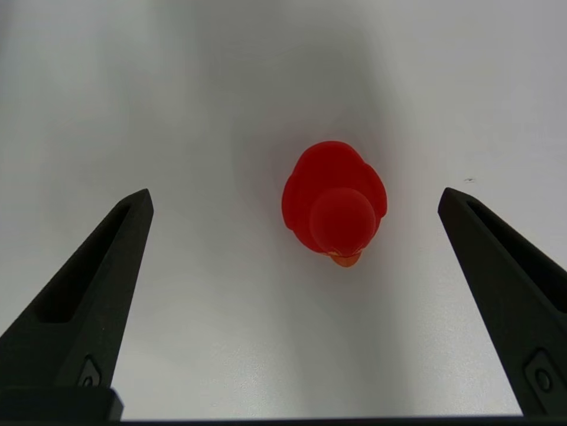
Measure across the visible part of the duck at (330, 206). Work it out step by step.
Real span ≈ 4.7 cm
Edge pixels: (308, 248), (359, 155)
Span in pixels = √((359 - 308)² + (248 - 155)²) = 106 px
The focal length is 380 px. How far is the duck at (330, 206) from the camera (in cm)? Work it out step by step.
Depth = focal length · real span / span in pixels = 380 · 4.7 / 106 = 16.8 cm
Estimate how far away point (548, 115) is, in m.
0.19
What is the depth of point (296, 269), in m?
0.19
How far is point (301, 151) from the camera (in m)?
0.19
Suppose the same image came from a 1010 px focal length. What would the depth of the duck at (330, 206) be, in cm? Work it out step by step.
Depth = focal length · real span / span in pixels = 1010 · 4.7 / 106 = 44.8 cm
